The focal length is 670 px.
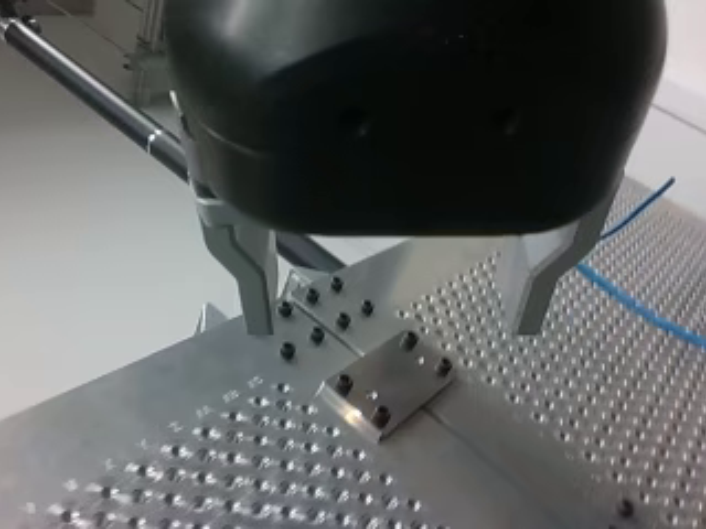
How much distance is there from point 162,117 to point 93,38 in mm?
520

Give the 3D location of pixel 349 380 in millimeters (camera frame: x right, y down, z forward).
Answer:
(-2, 71, 407)

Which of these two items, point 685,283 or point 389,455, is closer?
point 389,455

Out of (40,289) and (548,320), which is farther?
(40,289)

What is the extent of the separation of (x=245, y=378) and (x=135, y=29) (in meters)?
2.036

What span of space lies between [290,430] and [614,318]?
0.375 metres

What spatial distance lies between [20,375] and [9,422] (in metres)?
0.995

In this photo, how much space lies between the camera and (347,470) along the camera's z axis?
1.184ft

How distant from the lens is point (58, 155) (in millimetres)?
1838

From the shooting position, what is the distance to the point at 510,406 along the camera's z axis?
0.459 metres

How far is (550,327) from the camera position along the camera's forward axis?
0.568m

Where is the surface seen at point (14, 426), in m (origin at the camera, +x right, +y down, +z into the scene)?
(-0.159, 0.076, 0.312)

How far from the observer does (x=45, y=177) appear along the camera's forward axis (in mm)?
1732

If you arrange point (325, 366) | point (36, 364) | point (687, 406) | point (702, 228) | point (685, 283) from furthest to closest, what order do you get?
1. point (36, 364)
2. point (702, 228)
3. point (685, 283)
4. point (687, 406)
5. point (325, 366)

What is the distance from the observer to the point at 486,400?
1.494ft

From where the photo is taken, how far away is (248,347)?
414mm

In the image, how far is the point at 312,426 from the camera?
38.0 centimetres

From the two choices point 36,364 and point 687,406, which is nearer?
point 687,406

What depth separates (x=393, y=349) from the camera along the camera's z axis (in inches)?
17.99

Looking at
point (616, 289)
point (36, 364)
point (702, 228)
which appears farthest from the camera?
point (36, 364)

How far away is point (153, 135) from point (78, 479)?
429 millimetres

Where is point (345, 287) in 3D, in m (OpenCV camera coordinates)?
(-0.006, 0.018, 0.505)

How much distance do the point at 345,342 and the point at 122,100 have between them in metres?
0.393
